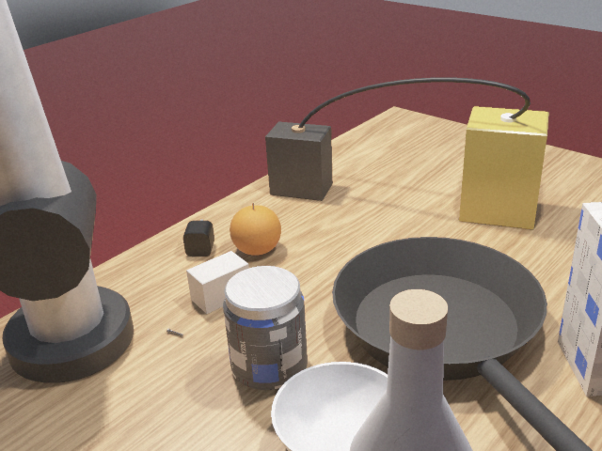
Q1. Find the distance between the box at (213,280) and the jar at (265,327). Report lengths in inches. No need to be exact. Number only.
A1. 7

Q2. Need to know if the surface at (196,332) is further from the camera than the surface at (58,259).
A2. Yes.

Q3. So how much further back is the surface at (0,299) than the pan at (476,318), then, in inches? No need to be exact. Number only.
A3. 65

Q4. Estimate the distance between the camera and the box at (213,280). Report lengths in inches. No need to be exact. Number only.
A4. 33

